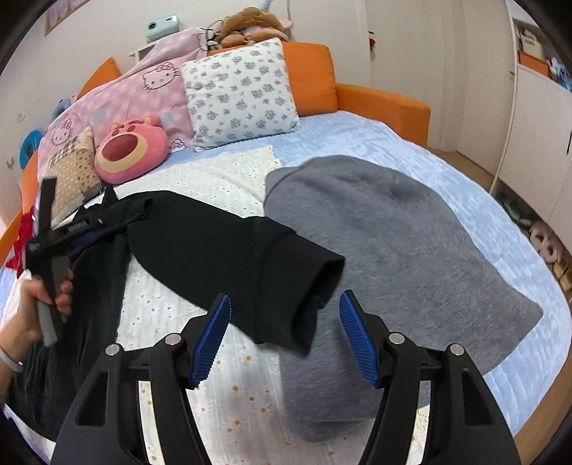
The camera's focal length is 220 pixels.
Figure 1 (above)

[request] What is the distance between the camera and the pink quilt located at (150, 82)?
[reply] 25.1 inches
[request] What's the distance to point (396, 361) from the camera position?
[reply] 2.4 inches
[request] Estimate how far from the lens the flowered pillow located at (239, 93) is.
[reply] 24.6 inches
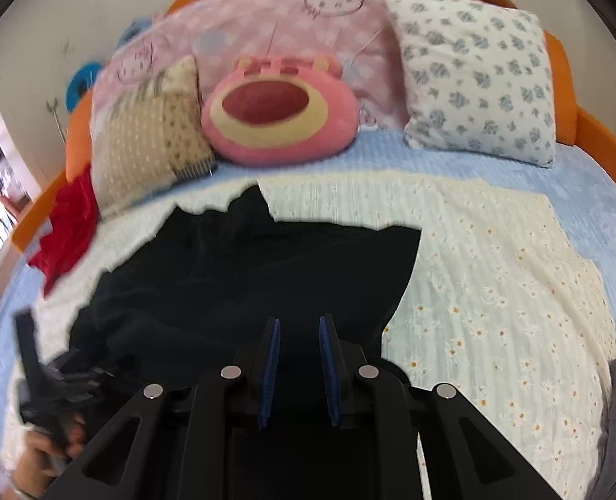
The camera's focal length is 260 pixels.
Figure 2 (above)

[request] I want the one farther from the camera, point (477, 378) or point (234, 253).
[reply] point (234, 253)
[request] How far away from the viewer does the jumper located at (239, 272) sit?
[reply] 11.9 inches
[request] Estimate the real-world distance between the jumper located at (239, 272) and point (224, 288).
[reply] 1.1 inches
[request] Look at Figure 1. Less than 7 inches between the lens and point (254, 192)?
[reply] no
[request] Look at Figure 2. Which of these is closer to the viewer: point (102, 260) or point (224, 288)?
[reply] point (224, 288)
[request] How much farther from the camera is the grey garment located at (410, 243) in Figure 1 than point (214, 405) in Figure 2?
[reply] 4.8 inches
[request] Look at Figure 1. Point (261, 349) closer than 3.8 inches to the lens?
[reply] no
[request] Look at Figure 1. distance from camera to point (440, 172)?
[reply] 14.4 inches
